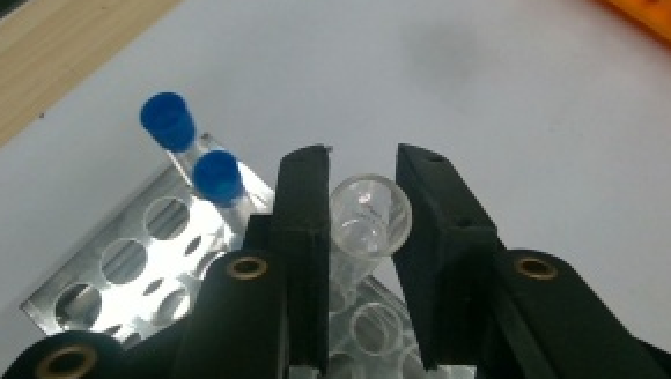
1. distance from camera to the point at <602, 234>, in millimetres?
302 mm
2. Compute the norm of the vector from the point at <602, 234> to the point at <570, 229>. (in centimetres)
1.9 cm
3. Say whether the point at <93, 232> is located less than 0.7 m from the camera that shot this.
yes
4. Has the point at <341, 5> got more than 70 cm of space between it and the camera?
no
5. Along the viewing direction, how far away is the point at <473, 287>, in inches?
3.2 in
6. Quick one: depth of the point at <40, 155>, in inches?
11.3 in
